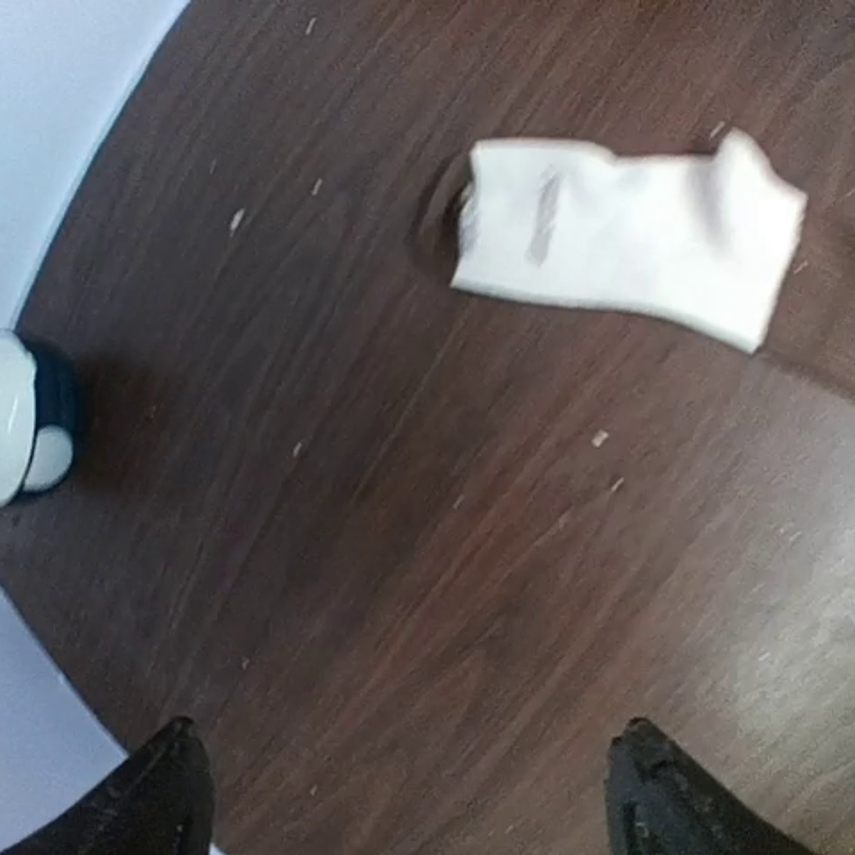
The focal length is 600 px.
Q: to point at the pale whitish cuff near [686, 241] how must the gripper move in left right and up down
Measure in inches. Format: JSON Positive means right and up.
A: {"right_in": 4.8, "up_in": 2.8}
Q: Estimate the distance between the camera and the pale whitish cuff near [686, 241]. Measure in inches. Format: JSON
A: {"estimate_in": 9.3}
